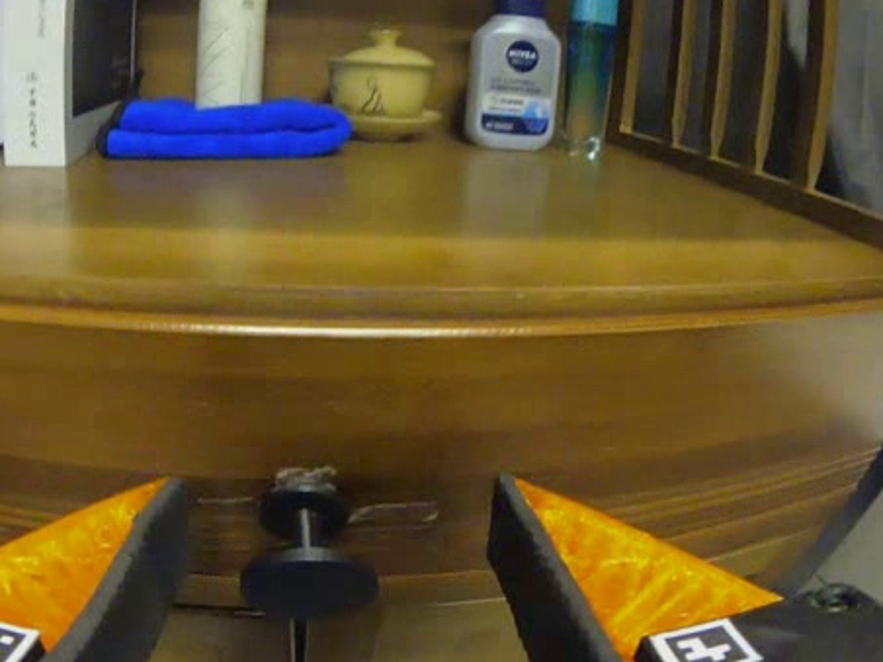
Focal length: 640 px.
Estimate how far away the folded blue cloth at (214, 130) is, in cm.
34.9
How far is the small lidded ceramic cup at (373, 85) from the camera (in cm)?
41.7
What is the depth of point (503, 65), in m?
0.40
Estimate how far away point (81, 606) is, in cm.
8.3
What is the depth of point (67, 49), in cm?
28.9
